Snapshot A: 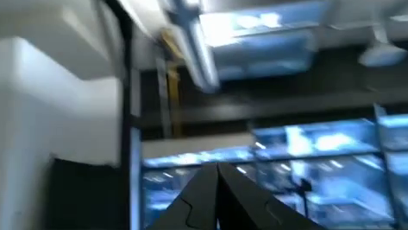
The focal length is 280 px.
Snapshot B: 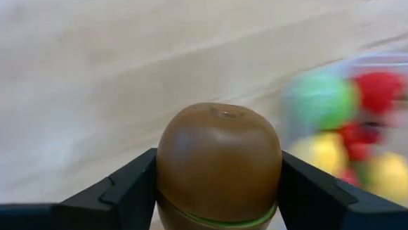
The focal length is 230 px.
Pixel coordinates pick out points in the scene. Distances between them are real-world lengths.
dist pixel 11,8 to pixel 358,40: 1 ft
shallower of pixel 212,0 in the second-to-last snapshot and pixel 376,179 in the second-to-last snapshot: pixel 212,0 in the second-to-last snapshot
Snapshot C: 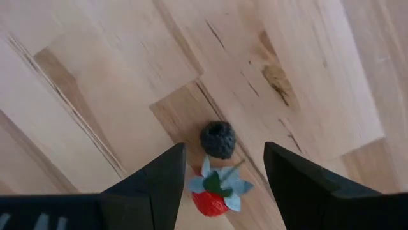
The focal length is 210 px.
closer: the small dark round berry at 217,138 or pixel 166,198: pixel 166,198
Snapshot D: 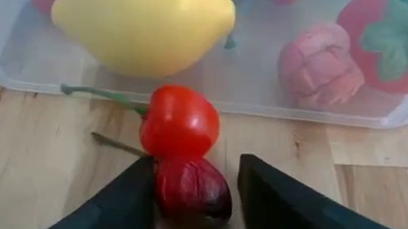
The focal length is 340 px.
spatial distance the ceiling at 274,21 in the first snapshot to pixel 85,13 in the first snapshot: 6 ft
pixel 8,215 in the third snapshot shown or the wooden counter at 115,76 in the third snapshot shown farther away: the wooden counter at 115,76 in the third snapshot shown
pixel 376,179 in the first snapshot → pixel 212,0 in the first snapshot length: 9 ft
